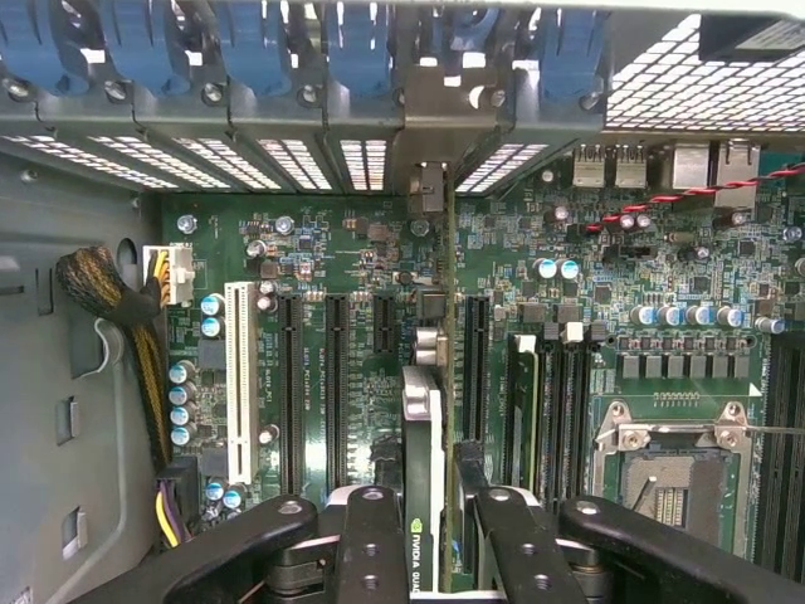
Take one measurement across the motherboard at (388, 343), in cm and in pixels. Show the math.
Actual span ≈ 27.4 cm
Opposite edges: (167, 332), (767, 363)
Span in pixels = √((767 - 167)² + (363 - 332)²) = 601 px
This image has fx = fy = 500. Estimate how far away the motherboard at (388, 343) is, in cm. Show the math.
Distance from the camera = focal length × actual span / span in pixels = 500 × 27.4 / 601 = 22.8 cm
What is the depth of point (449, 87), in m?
0.10
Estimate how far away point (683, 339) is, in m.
0.23
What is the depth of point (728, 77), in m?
0.13
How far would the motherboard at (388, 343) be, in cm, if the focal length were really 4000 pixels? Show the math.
Distance from the camera = focal length × actual span / span in pixels = 4000 × 27.4 / 601 = 182.4 cm
